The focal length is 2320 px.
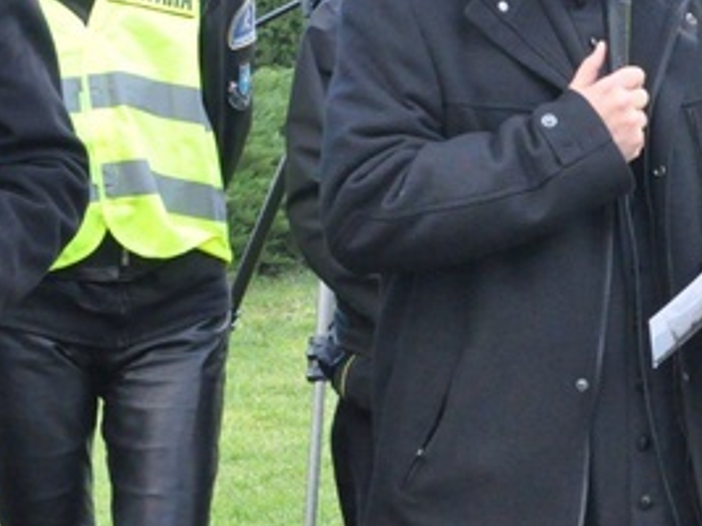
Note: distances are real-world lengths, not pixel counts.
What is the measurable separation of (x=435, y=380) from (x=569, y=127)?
511 mm

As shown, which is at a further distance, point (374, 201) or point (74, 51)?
point (74, 51)

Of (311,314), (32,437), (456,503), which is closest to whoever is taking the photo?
(456,503)

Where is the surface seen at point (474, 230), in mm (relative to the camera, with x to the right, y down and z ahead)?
(207, -55, 3890)

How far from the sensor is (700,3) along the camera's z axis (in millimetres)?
4241

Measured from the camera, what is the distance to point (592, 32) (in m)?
4.16

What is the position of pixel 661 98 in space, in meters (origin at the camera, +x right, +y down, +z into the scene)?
(0.55, -0.29, 4.12)

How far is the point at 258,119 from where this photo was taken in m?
15.3

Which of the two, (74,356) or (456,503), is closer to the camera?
(456,503)

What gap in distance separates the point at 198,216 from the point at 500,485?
165 centimetres

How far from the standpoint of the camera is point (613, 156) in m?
3.87

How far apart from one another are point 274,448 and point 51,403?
5904 millimetres

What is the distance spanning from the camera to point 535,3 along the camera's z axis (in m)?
4.16

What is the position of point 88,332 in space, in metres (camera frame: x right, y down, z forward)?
(-0.59, 0.16, 5.30)

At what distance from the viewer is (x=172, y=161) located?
17.8 ft

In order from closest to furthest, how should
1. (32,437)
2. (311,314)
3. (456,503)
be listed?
(456,503)
(32,437)
(311,314)

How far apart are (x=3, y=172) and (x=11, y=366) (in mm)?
1149

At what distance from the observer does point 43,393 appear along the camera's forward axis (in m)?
5.26

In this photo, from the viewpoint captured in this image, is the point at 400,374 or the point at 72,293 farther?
the point at 72,293

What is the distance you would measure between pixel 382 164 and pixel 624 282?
48 centimetres

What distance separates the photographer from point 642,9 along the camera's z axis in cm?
419

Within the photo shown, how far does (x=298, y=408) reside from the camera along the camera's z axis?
12201 mm

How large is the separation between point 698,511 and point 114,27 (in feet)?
6.74
